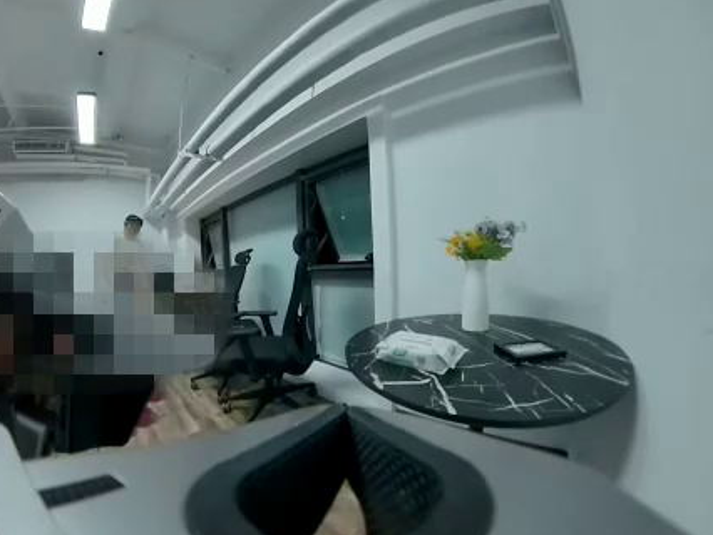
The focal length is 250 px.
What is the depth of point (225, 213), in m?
3.11
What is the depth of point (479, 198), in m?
1.02
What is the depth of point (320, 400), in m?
1.77
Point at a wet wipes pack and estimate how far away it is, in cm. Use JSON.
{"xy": [434, 355], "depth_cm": 50.9}
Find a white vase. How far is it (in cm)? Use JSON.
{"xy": [474, 288], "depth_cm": 78.7}
